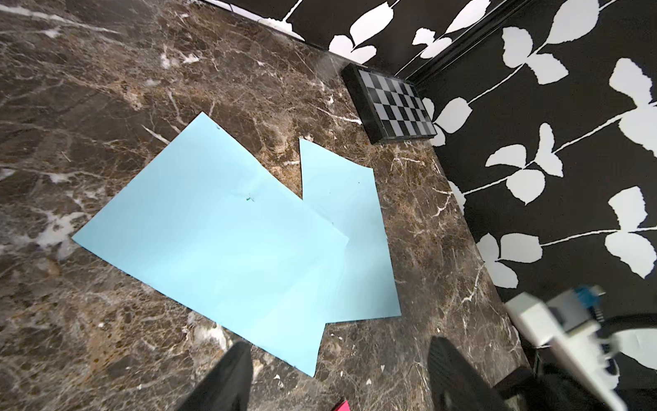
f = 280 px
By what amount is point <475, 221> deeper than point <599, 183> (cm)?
Compared with point <599, 183>, point <475, 221> is farther from the lens by 17.6 centimeters.

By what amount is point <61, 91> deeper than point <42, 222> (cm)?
Compared with point <42, 222>, point <61, 91> is farther from the lens by 2.8 centimeters.

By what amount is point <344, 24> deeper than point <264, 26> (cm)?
Compared with point <264, 26>, point <344, 24> is farther from the lens by 10.0 centimeters.

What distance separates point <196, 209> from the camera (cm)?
Point <196, 209> lies at roughly 24.3 centimeters from the camera.

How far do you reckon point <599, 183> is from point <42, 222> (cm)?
Point <599, 183> and point <42, 222> sit about 86.0 centimeters from each other.

